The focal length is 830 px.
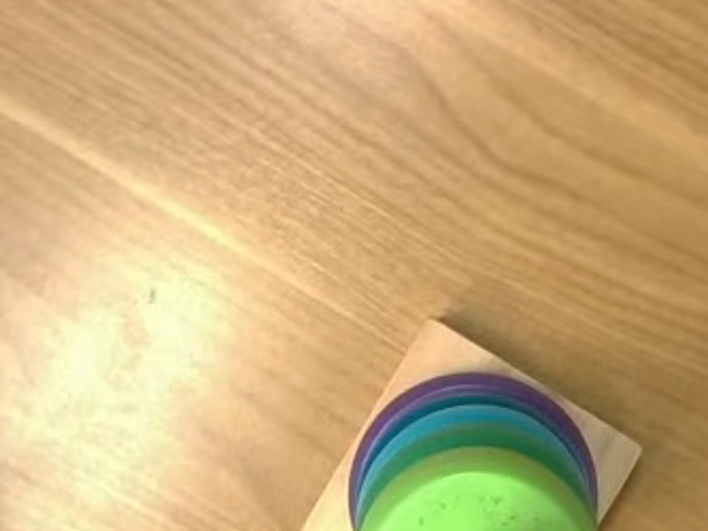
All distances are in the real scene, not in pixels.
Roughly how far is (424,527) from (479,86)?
0.17 meters

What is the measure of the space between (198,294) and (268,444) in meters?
0.06

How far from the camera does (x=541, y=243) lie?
11.18 inches

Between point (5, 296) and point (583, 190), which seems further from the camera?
point (5, 296)

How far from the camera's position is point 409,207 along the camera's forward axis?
29.1 cm

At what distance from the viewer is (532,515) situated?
16.5 cm

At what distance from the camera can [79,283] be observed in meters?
0.30

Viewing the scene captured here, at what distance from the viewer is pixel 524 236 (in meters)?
0.28

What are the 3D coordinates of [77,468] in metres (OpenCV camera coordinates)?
(-0.097, 0.073, 0.300)

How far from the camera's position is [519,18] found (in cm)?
29.0

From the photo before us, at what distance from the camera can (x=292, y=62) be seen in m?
0.30

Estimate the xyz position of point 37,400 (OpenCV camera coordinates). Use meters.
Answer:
(-0.111, 0.049, 0.304)

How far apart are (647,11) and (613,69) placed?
0.02 meters

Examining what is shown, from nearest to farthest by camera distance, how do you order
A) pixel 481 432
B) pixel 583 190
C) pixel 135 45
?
pixel 481 432, pixel 583 190, pixel 135 45

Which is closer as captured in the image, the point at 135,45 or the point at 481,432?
the point at 481,432

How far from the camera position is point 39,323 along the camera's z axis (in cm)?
30.5

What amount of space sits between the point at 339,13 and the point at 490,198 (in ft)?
0.27

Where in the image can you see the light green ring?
(409, 529)
